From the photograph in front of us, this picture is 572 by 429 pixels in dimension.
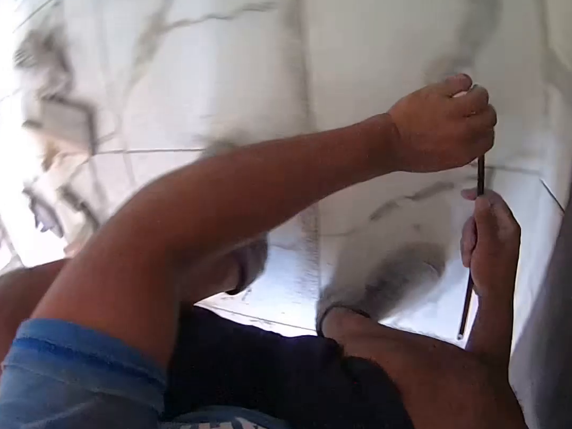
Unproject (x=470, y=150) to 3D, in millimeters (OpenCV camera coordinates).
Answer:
(176, -62, 272)

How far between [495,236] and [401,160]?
0.456 ft

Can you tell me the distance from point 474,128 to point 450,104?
3.2cm

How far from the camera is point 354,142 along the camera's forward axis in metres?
0.276

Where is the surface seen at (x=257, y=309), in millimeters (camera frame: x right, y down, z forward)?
(-66, 216, 718)

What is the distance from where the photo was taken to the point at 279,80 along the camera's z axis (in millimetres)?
437

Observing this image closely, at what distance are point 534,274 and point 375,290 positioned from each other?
257 mm

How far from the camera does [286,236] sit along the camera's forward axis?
0.601 m

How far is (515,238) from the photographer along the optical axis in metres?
0.298

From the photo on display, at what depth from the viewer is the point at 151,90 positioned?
51.3 cm

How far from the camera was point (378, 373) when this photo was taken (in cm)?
27.0

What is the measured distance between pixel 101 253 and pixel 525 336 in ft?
1.814

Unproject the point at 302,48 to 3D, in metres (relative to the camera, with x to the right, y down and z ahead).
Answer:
(0.023, -0.227, 0.405)

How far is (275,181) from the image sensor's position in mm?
248

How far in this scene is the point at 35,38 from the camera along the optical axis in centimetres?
52.8

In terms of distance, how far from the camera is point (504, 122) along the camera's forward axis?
0.359 metres

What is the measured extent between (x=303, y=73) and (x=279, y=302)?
1.520ft

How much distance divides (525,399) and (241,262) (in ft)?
1.682
